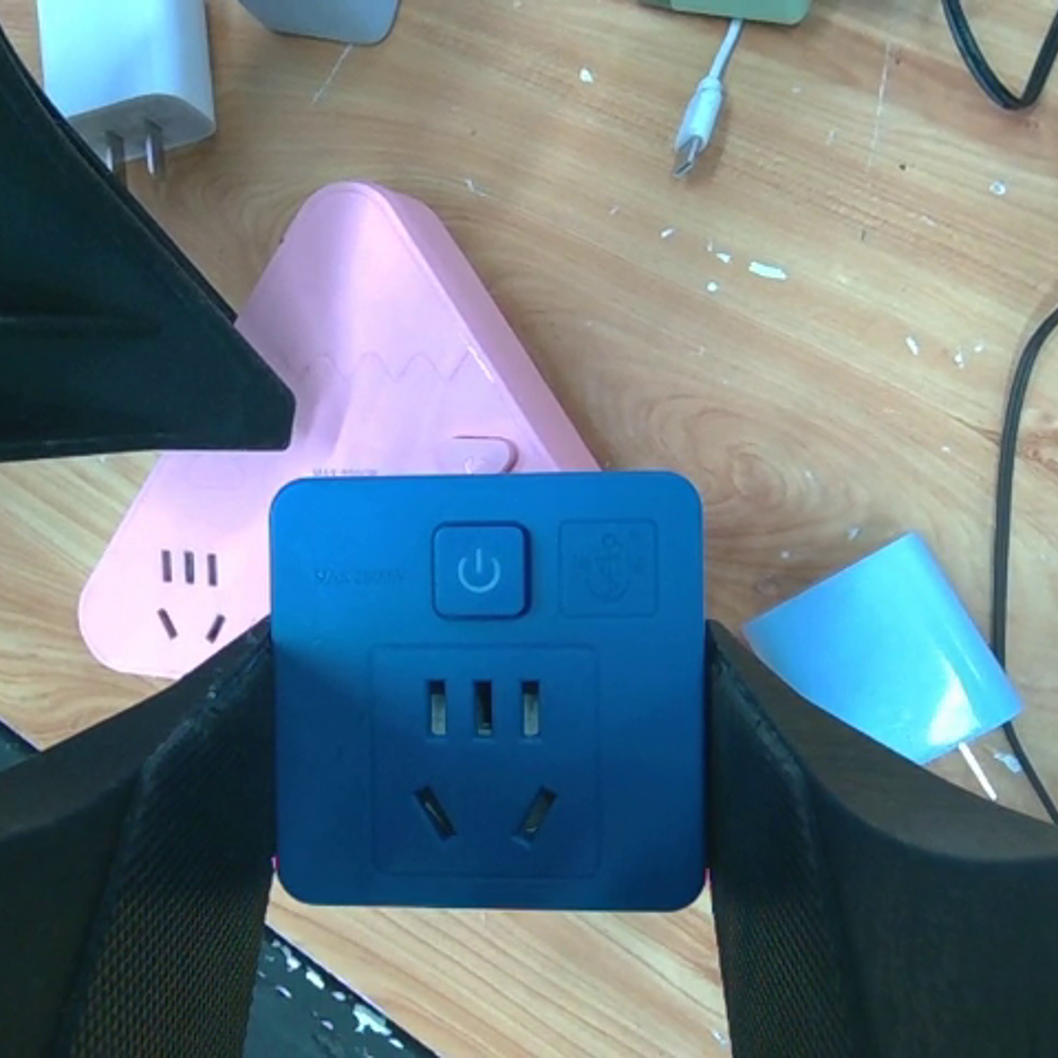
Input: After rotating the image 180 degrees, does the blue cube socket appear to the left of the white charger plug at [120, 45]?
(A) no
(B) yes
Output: B
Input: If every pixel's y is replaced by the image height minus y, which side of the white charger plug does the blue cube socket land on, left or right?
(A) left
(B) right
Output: B
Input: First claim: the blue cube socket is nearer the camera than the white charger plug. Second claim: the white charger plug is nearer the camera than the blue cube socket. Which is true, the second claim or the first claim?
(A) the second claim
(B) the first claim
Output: B
